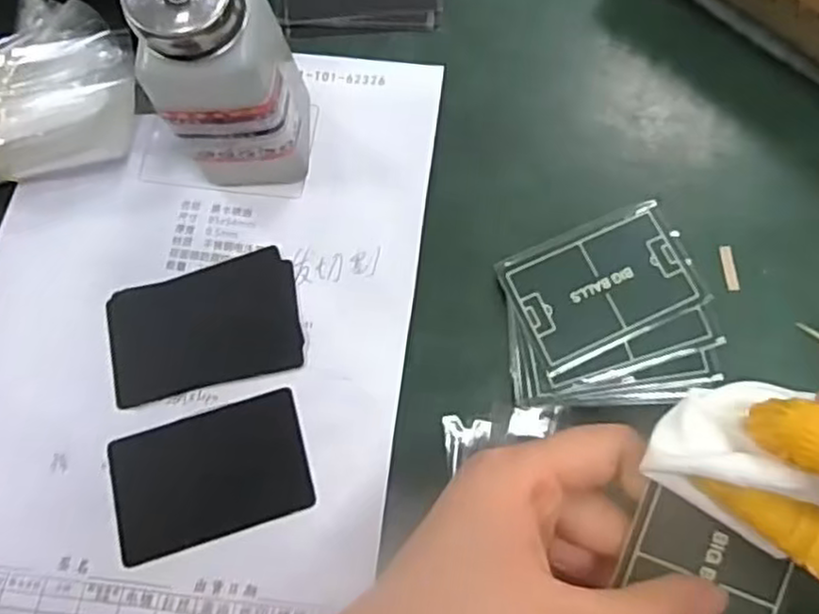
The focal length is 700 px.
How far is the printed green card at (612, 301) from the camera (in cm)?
33.6
